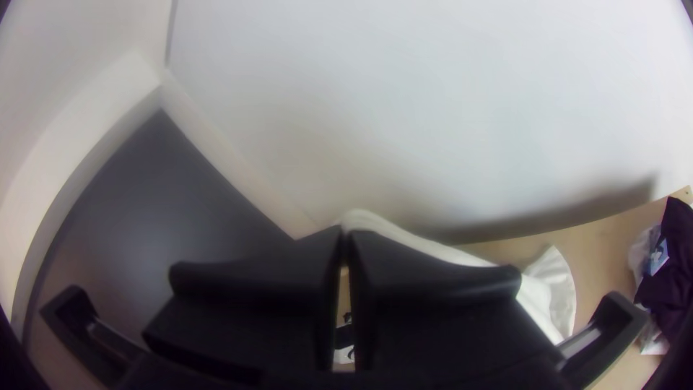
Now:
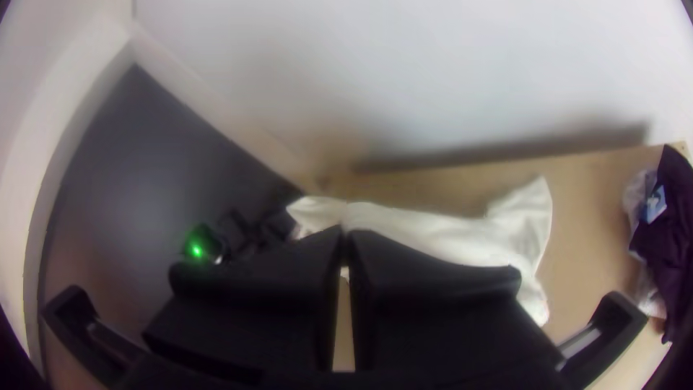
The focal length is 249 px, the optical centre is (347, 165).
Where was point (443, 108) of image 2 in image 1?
[460, 186]
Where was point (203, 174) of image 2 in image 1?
[216, 228]
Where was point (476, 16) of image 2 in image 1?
[494, 100]
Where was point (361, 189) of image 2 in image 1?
hidden
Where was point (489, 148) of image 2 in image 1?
[503, 221]
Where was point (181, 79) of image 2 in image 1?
[204, 133]
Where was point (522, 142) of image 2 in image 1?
[534, 214]
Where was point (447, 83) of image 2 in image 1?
[466, 163]
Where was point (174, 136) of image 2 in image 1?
[191, 186]
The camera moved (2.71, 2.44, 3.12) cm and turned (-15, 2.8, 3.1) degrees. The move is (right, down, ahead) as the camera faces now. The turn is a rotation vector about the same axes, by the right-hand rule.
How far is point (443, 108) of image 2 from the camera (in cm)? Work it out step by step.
Match in image 1: (460, 186)
Lens distortion: too large to triangulate
Depth ≈ 62.0 cm
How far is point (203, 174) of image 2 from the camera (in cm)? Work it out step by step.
Match in image 1: (216, 228)
Lens distortion: too large to triangulate
Depth ≈ 148.4 cm
